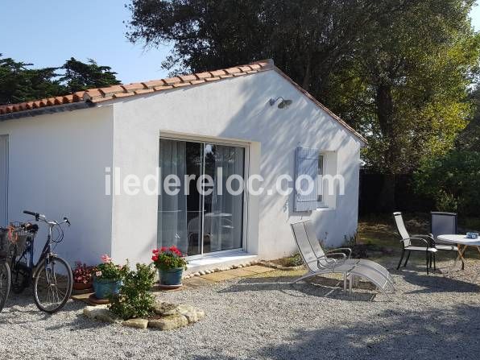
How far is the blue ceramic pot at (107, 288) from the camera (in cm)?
628.5
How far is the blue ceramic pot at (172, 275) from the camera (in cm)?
727.3
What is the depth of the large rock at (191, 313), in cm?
583.2
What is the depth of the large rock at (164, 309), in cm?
582.4
